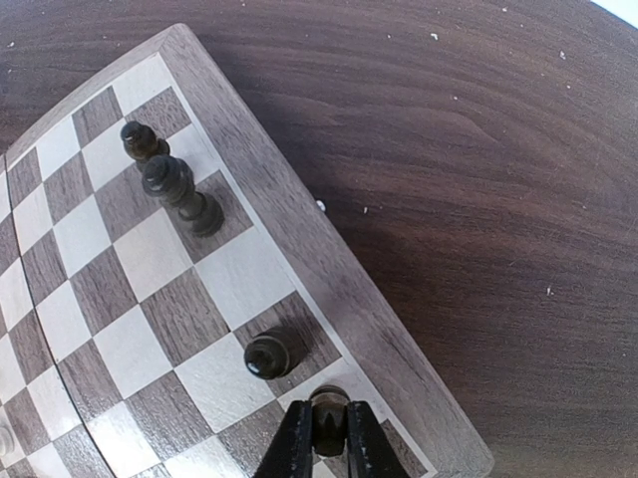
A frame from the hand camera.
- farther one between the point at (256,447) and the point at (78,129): The point at (78,129)
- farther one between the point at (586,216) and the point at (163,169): The point at (586,216)
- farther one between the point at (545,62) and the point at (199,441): The point at (545,62)
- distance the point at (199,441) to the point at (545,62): 310 mm
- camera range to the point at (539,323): 145 mm
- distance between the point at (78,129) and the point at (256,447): 181 mm
